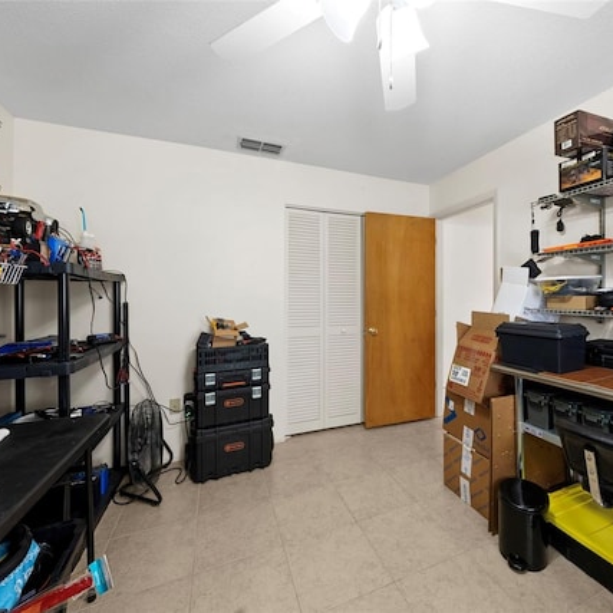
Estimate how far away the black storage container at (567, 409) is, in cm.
165.3
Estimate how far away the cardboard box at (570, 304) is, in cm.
189.9
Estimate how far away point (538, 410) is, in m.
1.772
